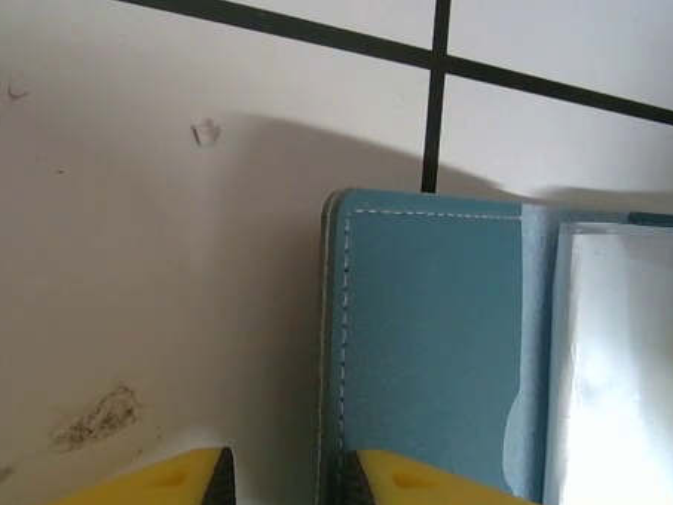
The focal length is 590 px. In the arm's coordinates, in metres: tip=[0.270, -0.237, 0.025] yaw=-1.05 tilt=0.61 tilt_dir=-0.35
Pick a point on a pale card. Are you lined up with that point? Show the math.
Pale card: pixel (642, 410)
Where the gripper would land if lowered straight down: (245, 439)
Offset right in the image ≈ 0.097 m
Offset up in the image ≈ -0.005 m (measured in the arm's xy plane; from this camera angle, the point appears above the landing spot)
Image right, in the arm's axes = (cos(yaw), sin(yaw)) = (cos(-1.05), sin(-1.05)) = (0.498, -0.867)
Image up, in the arm's axes = (-sin(yaw), cos(yaw)) = (0.867, 0.498)
Move = offset right × image right + offset up × image up = 0.097 × (0.498, -0.867) + (-0.005) × (0.867, 0.498) = (0.044, -0.087) m
New position = tip + move = (0.270, -0.237) + (0.044, -0.087) = (0.314, -0.324) m
Distance to move = √(0.044² + (-0.087)²) = 0.097 m
Lined up (within 0.02 m)? 0.097 ≥ 0.02, so no
